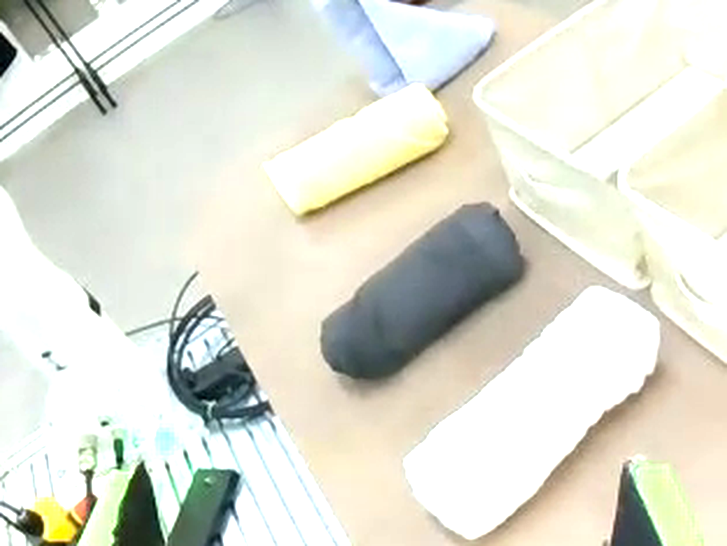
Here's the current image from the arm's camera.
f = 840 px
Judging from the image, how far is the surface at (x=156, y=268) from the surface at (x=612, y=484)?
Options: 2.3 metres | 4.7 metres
2.3 metres

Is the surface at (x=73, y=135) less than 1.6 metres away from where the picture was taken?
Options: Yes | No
No

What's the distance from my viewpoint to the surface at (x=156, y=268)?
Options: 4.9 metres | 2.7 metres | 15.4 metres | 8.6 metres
2.7 metres

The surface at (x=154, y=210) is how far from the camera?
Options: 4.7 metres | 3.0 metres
3.0 metres

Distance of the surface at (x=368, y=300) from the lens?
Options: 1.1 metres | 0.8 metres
0.8 metres

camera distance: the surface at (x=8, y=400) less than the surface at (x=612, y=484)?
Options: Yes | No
No

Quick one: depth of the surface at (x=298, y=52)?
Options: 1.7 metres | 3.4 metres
3.4 metres

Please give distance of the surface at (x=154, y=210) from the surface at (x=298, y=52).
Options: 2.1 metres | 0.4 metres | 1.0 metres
1.0 metres

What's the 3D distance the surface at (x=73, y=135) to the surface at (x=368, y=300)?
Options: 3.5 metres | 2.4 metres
3.5 metres

